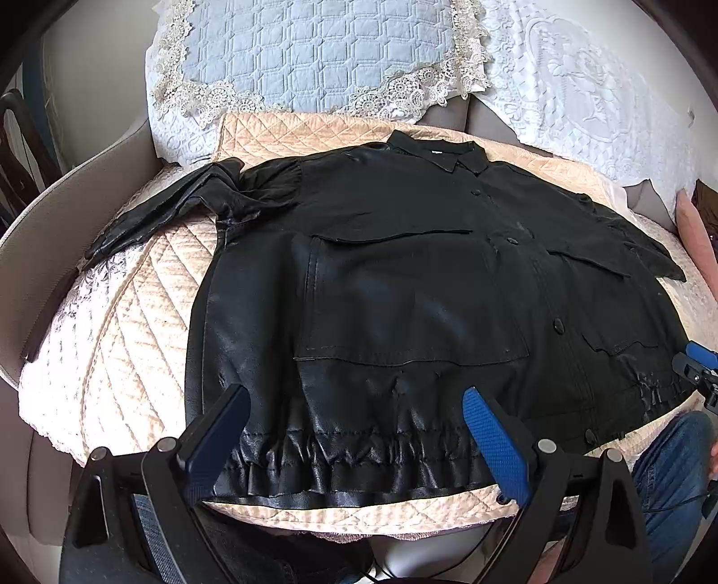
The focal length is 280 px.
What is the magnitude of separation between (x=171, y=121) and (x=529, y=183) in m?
0.73

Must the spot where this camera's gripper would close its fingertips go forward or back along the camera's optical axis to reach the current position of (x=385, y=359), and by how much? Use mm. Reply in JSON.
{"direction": "forward", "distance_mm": 37}

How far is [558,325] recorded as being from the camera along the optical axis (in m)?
0.19

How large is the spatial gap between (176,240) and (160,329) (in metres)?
0.12

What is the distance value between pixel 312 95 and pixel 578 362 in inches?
22.18

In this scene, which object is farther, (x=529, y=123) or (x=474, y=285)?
(x=529, y=123)

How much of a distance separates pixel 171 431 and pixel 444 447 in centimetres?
17.0

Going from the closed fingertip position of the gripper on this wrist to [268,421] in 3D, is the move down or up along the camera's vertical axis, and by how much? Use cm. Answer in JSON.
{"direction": "down", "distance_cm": 2.6}

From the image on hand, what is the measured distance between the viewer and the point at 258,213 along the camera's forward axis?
9.62 inches

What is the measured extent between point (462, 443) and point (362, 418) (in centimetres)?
5.9

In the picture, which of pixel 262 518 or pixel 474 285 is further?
pixel 474 285

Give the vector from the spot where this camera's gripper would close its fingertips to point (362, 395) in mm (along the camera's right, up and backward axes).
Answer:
(5, -16, -20)

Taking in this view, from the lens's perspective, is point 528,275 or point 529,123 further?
point 529,123

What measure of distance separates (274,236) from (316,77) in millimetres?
387

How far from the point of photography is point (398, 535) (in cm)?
14.8

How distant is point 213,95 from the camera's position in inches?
14.69

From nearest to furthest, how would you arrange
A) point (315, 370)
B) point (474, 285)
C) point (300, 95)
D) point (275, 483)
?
point (275, 483)
point (315, 370)
point (474, 285)
point (300, 95)

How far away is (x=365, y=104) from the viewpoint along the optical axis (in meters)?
0.41

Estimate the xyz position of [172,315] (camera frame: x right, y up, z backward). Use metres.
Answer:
(-0.150, -0.007, -0.192)

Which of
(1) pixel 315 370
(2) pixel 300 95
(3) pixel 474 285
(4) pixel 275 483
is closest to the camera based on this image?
(4) pixel 275 483

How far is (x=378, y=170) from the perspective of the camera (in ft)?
1.16

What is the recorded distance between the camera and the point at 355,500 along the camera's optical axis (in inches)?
4.82

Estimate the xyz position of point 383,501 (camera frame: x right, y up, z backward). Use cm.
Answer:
(1.6, -10.8, -12.6)

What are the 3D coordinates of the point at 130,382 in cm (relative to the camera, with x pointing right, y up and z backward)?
(-17.1, -5.8, -15.3)

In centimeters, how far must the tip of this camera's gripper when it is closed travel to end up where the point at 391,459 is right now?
5.1

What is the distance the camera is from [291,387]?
0.15 meters

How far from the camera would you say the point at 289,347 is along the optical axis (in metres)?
0.17
